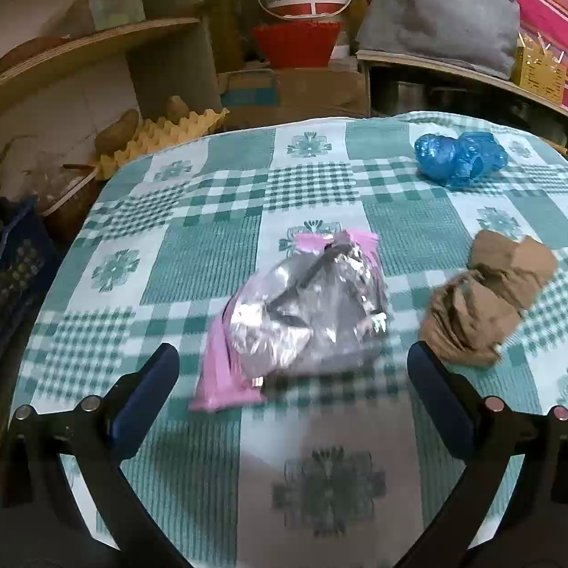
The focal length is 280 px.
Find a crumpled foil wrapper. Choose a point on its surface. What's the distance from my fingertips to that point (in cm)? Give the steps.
Where the fingertips would meet: pixel (291, 340), depth ≈ 13.1 cm
Crumpled foil wrapper: pixel (305, 314), depth ≈ 12.1 cm
Forward = object depth - fingertip depth = 12.1 - 13.1 = -1.0 cm
Right of the fingertips ≈ 0.7 cm
Down from the fingertips ≈ -1.4 cm
Straight-line distance = sqrt(forward^2 + right^2 + down^2) = sqrt((-1.0)^2 + 0.7^2 + (-1.4)^2) = 1.9 cm
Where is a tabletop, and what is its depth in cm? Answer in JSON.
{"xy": [210, 260], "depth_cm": 18.8}
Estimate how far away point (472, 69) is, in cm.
51.0
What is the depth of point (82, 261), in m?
0.206
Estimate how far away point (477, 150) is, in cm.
19.3
